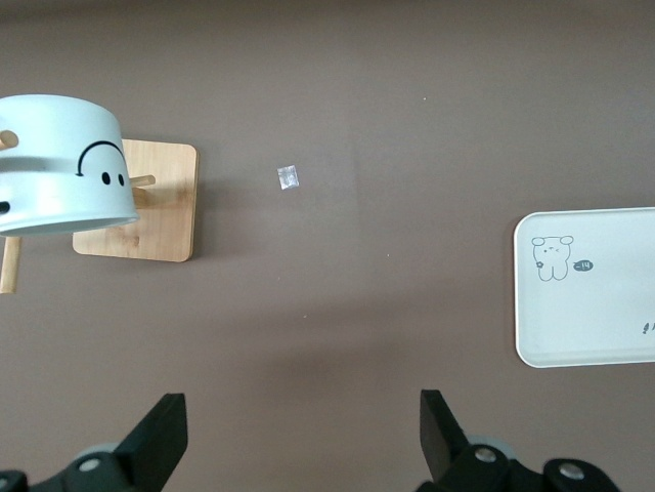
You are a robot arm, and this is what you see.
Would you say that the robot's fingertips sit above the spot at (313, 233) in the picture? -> No.
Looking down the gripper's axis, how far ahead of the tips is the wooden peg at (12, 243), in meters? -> I'd say 0.155 meters.
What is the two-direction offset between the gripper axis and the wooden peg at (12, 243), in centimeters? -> Move the gripper 24.4 centimeters left and 5.4 centimeters up.
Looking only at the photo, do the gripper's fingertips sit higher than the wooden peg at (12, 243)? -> No.
